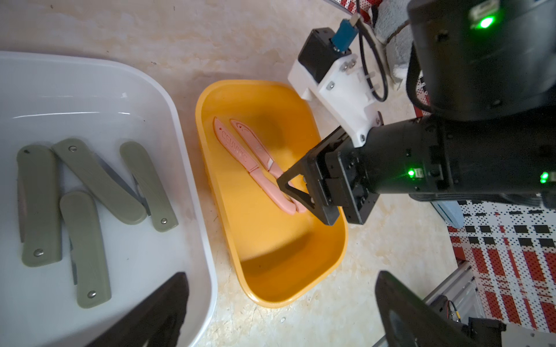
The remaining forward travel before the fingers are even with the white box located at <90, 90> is 136 mm.
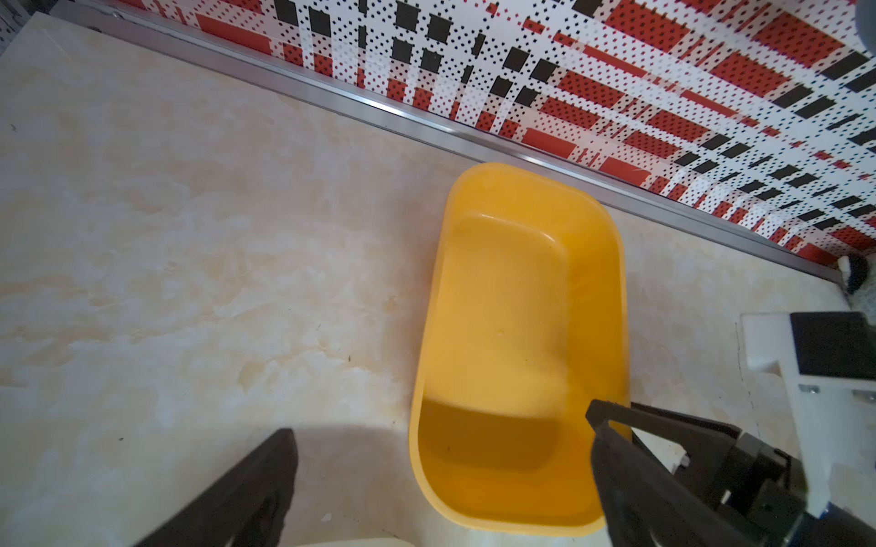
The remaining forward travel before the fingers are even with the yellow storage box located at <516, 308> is 188 mm.
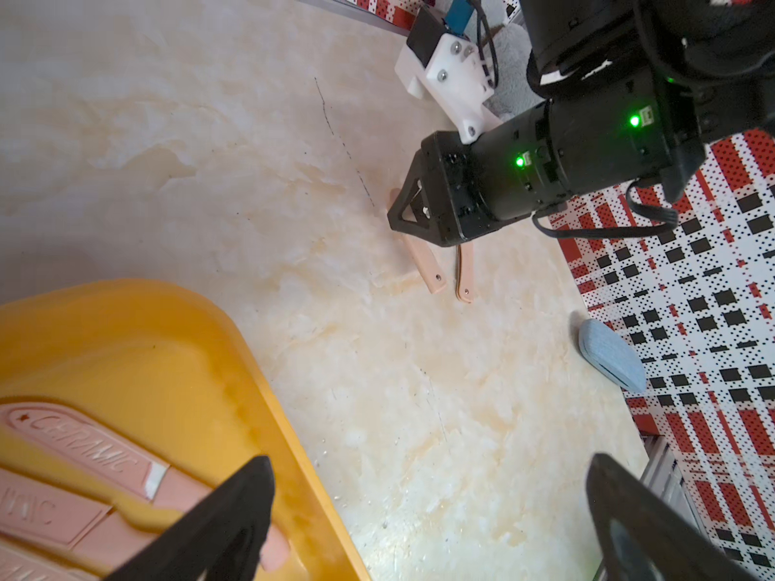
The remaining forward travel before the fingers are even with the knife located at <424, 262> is 255 mm.
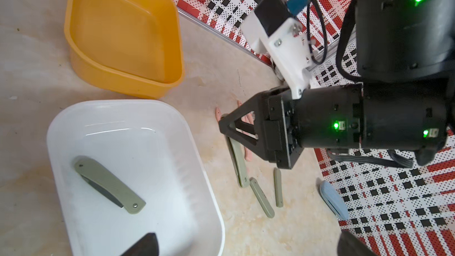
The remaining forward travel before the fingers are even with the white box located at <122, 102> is 186 mm.
